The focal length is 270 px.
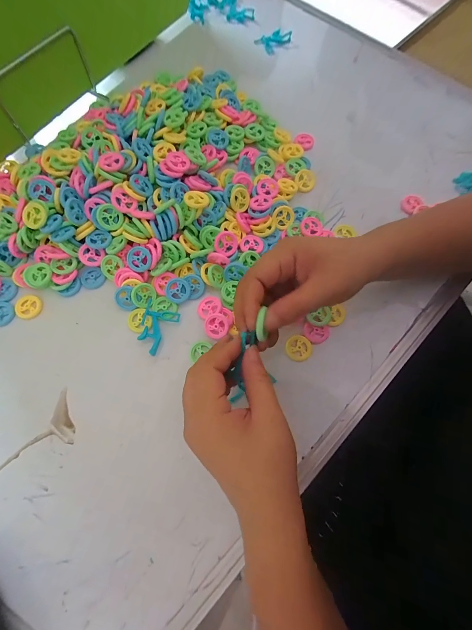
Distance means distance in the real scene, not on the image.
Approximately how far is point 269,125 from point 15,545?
59.6cm

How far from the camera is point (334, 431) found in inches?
11.41

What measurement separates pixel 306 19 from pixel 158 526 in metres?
0.870

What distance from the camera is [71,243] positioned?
12.80 inches

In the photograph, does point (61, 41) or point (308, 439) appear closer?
point (61, 41)

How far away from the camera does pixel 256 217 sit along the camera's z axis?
13.95 inches

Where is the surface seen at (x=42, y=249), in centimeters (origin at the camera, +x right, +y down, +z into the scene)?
(-24.8, -8.4, 33.5)

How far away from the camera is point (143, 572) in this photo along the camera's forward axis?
0.239 meters

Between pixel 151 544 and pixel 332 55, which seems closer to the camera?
pixel 151 544

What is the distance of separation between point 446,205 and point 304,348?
20.8 centimetres

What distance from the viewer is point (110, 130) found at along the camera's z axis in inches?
14.55

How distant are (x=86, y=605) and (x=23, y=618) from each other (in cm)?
5.5

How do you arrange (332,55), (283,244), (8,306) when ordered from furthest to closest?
(332,55) → (8,306) → (283,244)

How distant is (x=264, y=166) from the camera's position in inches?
15.48

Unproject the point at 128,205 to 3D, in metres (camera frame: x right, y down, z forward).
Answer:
(-0.134, -0.136, 0.331)

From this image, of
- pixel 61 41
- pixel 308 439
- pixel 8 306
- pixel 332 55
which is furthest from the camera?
pixel 308 439

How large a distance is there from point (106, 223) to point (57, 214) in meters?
0.062

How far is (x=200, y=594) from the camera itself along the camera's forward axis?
0.764 ft

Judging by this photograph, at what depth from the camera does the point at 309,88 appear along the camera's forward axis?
55.8 cm

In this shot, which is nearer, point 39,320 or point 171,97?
point 39,320

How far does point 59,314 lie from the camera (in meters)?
0.322

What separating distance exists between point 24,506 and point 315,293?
340 mm

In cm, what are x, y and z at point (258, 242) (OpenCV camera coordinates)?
(2.7, -9.3, 35.1)
